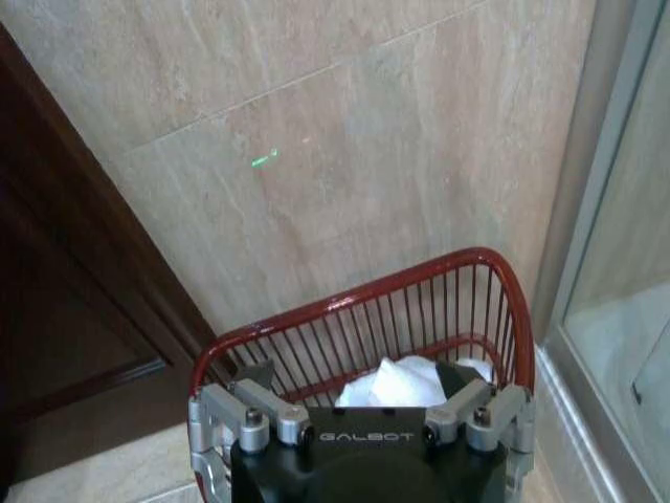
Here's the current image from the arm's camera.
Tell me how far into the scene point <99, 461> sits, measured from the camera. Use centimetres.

about 86.0 cm

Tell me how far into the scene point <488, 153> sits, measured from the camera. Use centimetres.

about 39.0 cm

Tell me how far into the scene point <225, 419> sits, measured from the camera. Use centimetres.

about 13.0 cm

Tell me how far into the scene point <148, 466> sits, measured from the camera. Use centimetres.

about 82.8 cm

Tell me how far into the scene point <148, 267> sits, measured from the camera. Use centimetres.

about 38.7 cm

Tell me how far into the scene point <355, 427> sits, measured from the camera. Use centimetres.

about 13.0 cm

